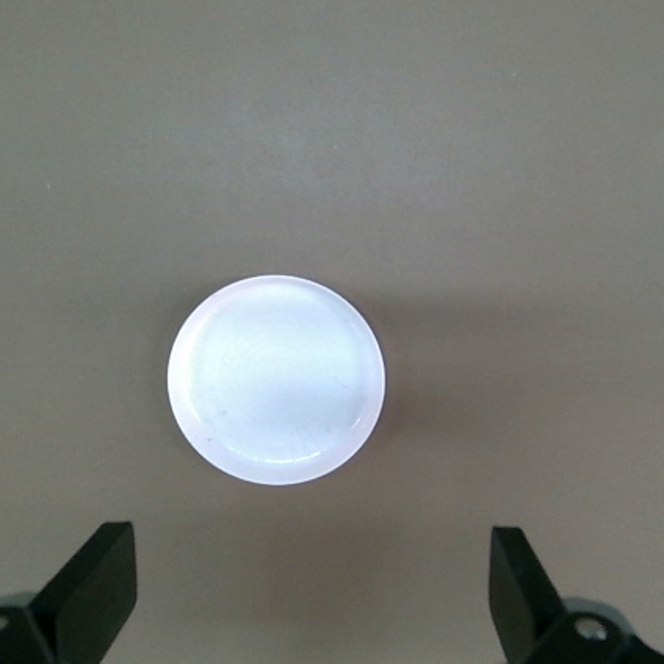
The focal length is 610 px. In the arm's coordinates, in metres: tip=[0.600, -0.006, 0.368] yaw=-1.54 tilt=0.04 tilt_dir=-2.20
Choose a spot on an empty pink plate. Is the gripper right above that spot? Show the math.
Empty pink plate: pixel (274, 381)
Spot straight below the gripper: (329, 332)
Offset right in the image: about -0.047 m
Offset up in the image: about -0.044 m
Image right, in the arm's axes = (cos(yaw), sin(yaw)) = (cos(-1.54), sin(-1.54)) = (0.031, -1.000)
Image up, in the arm's axes = (-sin(yaw), cos(yaw)) = (1.000, 0.031)
Move = offset right * image right + offset up * image up = -0.047 * (0.031, -1.000) + (-0.044) * (1.000, 0.031) = (-0.045, 0.046) m
Goal = tip + move = (0.600, -0.006) + (-0.045, 0.046) = (0.555, 0.040) m
Length of the move = sqrt((-0.045)^2 + 0.046^2) = 0.064 m
Lined up (within 0.02 m)? 0.064 >= 0.02, so no
